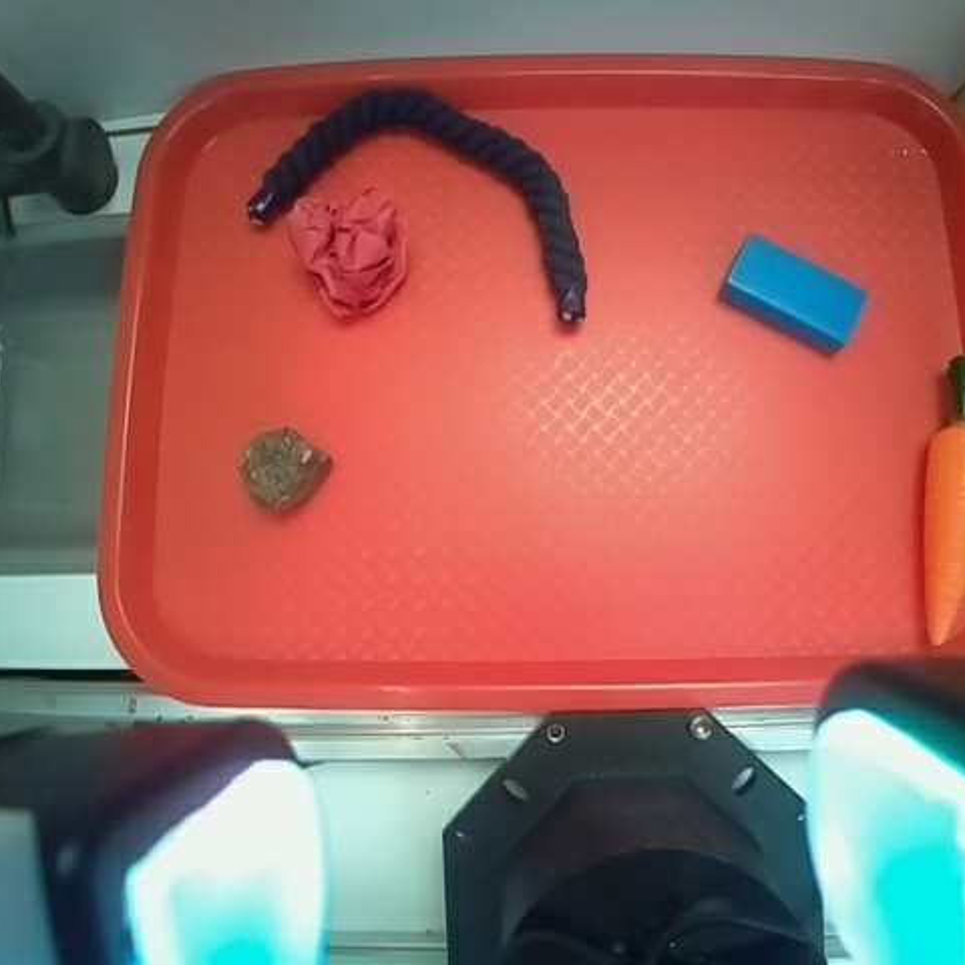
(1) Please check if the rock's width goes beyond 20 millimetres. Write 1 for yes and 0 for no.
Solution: 1
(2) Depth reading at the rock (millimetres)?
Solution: 271 millimetres.
